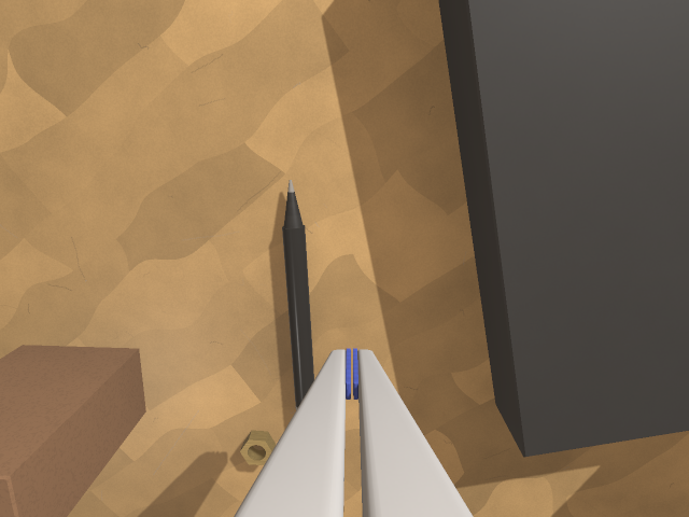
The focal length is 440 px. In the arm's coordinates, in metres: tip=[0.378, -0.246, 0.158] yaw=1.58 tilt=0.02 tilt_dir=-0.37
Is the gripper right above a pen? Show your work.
Pen: at (297, 296)
Going straight down, the gripper lands at: (352, 287)
Gap right in the picture ≈ -0.027 m
Gap up in the picture ≈ -0.001 m
Picture right, in the arm's axes = (cos(yaw), sin(yaw)) = (cos(1.58), sin(1.58)) = (-0.009, 1.000)
Picture up, in the arm's axes = (-sin(yaw), cos(yaw)) = (-1.000, -0.009)
Move = gap right * picture right + gap up * picture up = -0.027 * (-0.009, 1.000) + (-0.001) * (-1.000, -0.009) = (0.001, -0.027) m
Goal = tip + move = (0.378, -0.246) + (0.001, -0.027) = (0.379, -0.273) m
Distance to move = sqrt(0.001^2 + (-0.027)^2) = 0.027 m
Lined up (within 0.02 m)? 0.027 >= 0.02, so no
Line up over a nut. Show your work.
Nut: at (255, 453)
Going straight down, the gripper lands at: (352, 287)
Gap right in the picture ≈ -0.056 m
Gap up in the picture ≈ -0.098 m
Picture right, in the arm's axes = (cos(yaw), sin(yaw)) = (cos(1.58), sin(1.58)) = (-0.009, 1.000)
Picture up, in the arm's axes = (-sin(yaw), cos(yaw)) = (-1.000, -0.009)
Move = gap right * picture right + gap up * picture up = -0.056 * (-0.009, 1.000) + (-0.098) * (-1.000, -0.009) = (0.099, -0.055) m
Goal = tip + move = (0.378, -0.246) + (0.099, -0.055) = (0.477, -0.301) m
Distance to move = sqrt(0.099^2 + (-0.055)^2) = 0.113 m
Already lined up (within 0.02 m)? 0.113 >= 0.02, so no
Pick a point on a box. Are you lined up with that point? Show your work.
Box: at (578, 210)
Going straight down, the gripper lands at: (352, 287)
Gap right in the picture ≈ 0.087 m
Gap up in the picture ≈ 0.045 m
Picture right, in the arm's axes = (cos(yaw), sin(yaw)) = (cos(1.58), sin(1.58)) = (-0.009, 1.000)
Picture up, in the arm's axes = (-sin(yaw), cos(yaw)) = (-1.000, -0.009)
Move = gap right * picture right + gap up * picture up = 0.087 * (-0.009, 1.000) + 0.045 * (-1.000, -0.009) = (-0.046, 0.087) m
Goal = tip + move = (0.378, -0.246) + (-0.046, 0.087) = (0.332, -0.159) m
Distance to move = sqrt((-0.046)^2 + 0.087^2) = 0.098 m
Lined up (within 0.02 m)? 0.098 >= 0.02, so no
